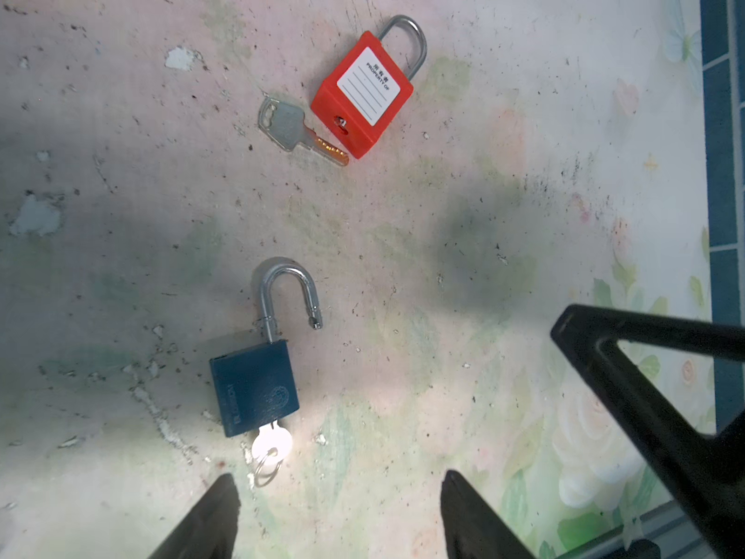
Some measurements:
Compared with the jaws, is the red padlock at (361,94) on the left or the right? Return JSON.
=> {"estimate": "right"}
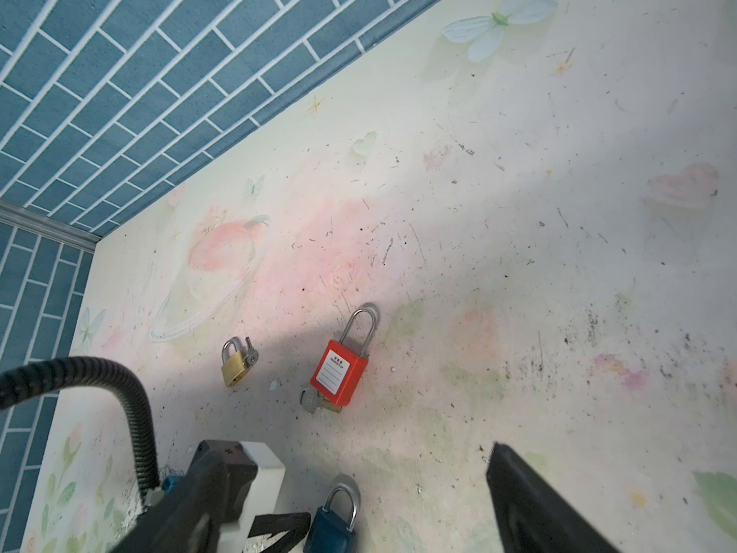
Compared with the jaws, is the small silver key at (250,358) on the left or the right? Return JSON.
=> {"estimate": "left"}
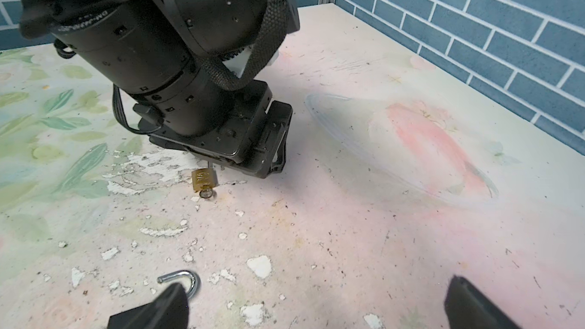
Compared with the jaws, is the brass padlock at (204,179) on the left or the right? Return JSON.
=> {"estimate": "left"}
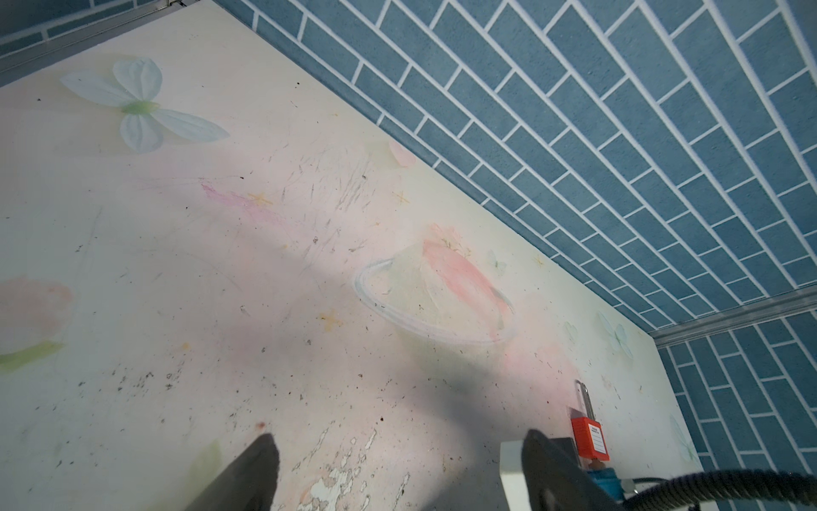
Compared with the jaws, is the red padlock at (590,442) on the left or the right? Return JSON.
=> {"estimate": "right"}
